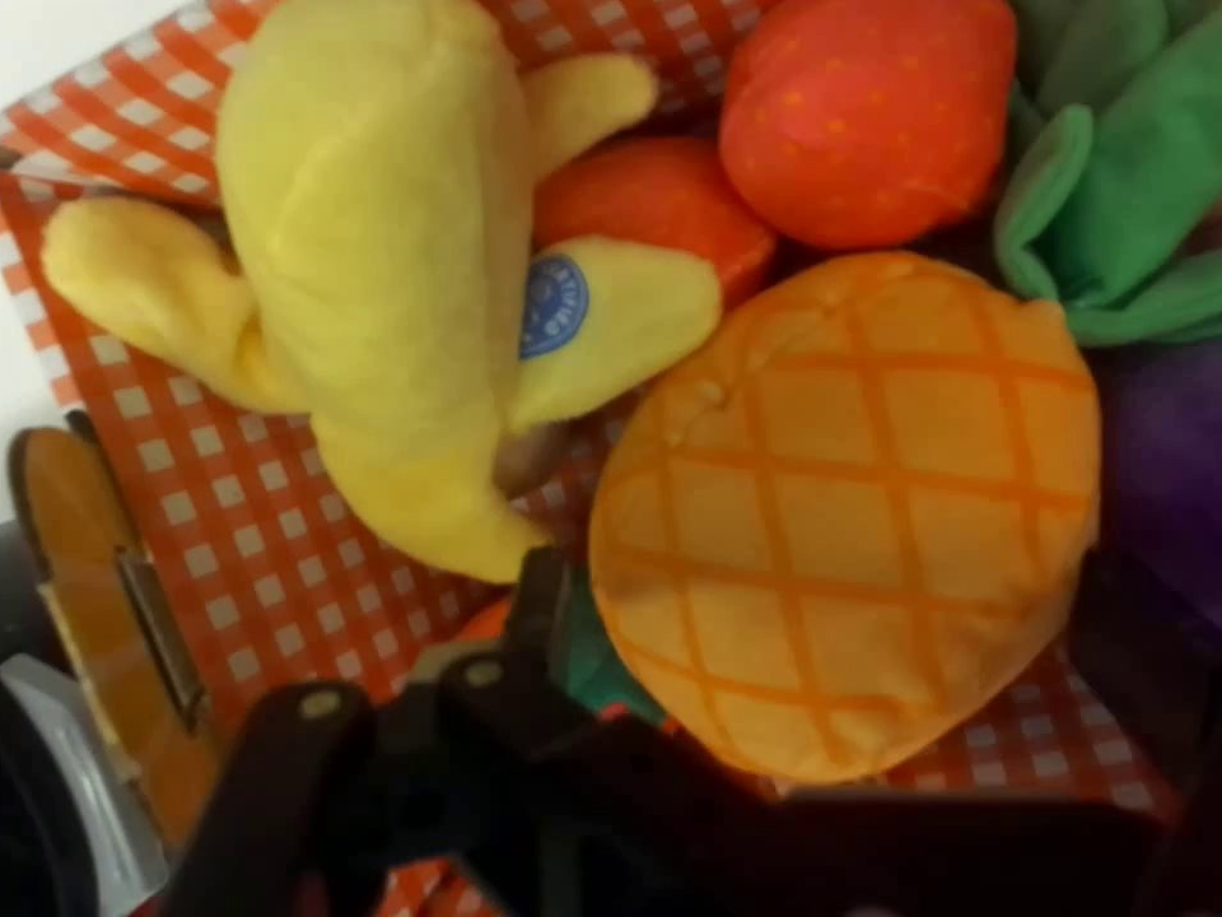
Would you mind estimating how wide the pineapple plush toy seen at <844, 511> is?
8.8 centimetres.

